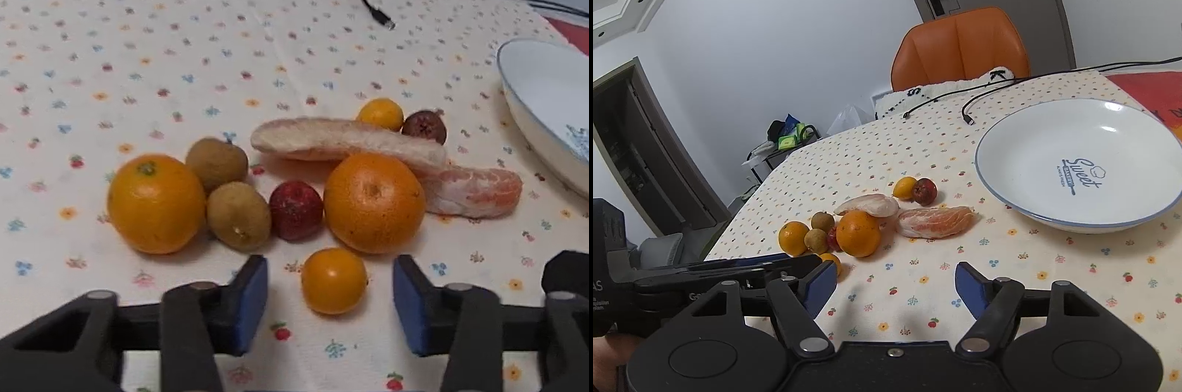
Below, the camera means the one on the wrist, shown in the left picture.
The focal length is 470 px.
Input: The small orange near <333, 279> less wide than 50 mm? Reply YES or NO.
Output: YES
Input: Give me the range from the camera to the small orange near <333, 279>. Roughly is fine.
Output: about 7 in
